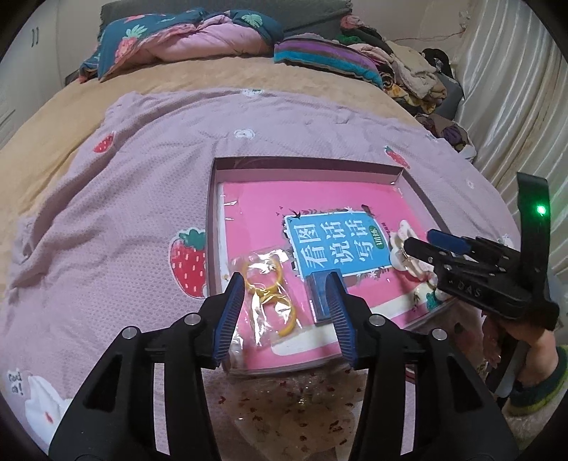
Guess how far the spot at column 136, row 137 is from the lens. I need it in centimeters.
29.0
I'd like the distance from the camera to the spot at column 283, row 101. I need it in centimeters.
45.5
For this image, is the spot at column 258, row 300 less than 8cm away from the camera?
no
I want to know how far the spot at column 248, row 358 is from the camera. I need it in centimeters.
15.1
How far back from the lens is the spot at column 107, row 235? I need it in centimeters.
18.4
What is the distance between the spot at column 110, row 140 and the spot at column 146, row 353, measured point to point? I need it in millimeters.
360
